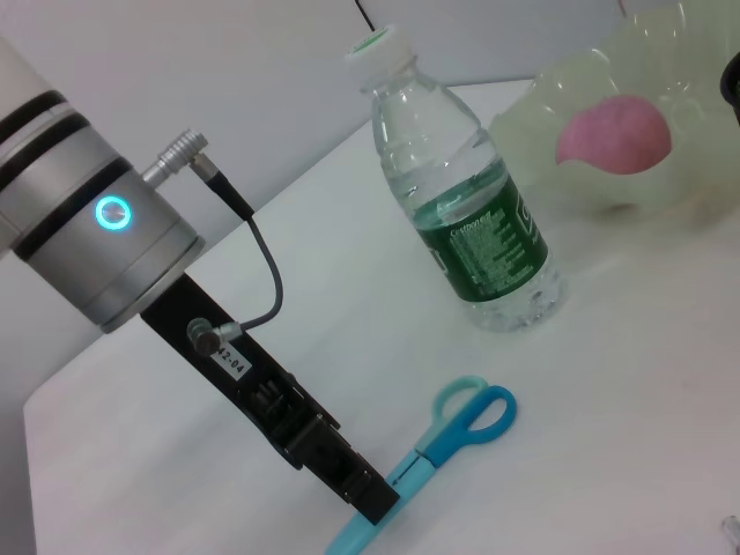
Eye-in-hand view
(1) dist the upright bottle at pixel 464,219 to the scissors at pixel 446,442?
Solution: The direct distance between the upright bottle at pixel 464,219 and the scissors at pixel 446,442 works out to 11.5 cm.
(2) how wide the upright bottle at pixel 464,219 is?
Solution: From the image, the width of the upright bottle at pixel 464,219 is estimated at 5.9 cm.
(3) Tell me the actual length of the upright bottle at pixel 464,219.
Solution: The true length of the upright bottle at pixel 464,219, not its pixel size, is 18.1 cm.
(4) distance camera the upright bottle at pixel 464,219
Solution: In this image, the depth of the upright bottle at pixel 464,219 is roughly 36.5 cm.
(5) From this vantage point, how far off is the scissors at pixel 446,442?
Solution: Looking through the camera, the scissors at pixel 446,442 is about 35.5 cm away.
